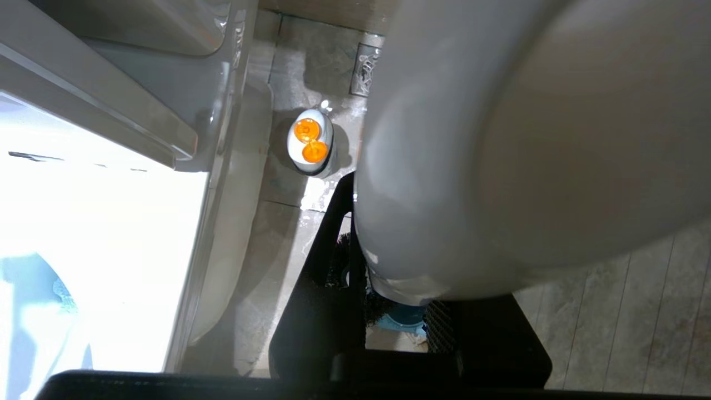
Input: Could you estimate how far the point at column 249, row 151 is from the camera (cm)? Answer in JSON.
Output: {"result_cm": 67.3}
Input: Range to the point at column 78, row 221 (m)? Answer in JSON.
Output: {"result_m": 0.291}
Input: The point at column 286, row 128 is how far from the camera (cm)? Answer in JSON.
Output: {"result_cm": 72.7}
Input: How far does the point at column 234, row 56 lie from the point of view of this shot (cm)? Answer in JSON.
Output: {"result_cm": 28.3}
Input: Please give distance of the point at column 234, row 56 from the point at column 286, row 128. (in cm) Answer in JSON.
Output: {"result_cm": 44.8}
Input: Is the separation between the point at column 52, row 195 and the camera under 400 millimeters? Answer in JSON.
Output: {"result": true}
